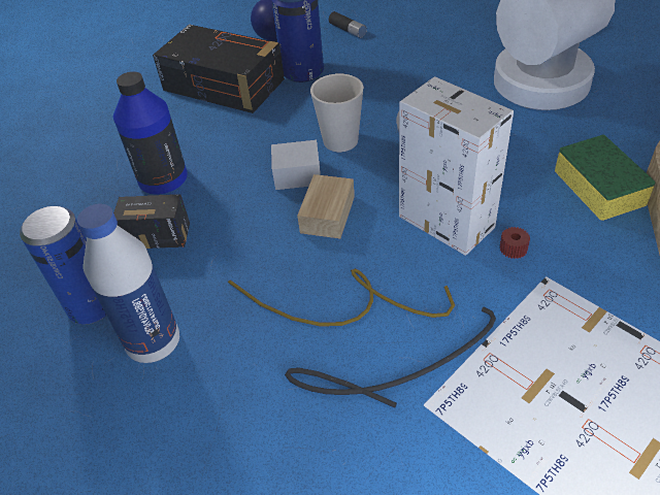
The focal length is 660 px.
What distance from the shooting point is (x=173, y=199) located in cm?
77.4

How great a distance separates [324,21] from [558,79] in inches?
16.57

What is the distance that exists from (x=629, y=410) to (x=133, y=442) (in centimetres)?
46.0

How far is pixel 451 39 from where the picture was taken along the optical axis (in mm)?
1060

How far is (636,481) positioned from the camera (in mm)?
564

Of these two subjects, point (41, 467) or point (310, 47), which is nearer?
point (41, 467)

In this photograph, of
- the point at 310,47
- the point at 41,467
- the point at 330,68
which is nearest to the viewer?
the point at 41,467

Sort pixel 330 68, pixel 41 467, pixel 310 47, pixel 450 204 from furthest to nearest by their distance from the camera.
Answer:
pixel 330 68 > pixel 310 47 > pixel 450 204 > pixel 41 467

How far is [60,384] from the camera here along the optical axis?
672 mm

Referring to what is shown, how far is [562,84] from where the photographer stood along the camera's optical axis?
899mm

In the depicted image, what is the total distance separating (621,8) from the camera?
1.087 metres

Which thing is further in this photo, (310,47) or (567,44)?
(310,47)

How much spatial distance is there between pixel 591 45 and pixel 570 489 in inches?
28.17

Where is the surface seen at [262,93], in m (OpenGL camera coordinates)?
(-0.099, 0.225, -0.969)

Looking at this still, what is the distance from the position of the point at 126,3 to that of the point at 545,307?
3.118ft

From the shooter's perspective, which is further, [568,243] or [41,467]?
[568,243]

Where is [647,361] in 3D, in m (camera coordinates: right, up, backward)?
(0.307, -0.110, -0.641)

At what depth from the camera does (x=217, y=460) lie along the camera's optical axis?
1.982ft

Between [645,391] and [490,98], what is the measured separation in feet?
1.578

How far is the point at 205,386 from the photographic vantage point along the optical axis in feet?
2.159

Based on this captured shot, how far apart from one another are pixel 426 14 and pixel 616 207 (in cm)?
52.5

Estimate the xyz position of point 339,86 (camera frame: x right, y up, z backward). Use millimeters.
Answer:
(13, 213, -874)

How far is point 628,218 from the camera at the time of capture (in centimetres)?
77.1
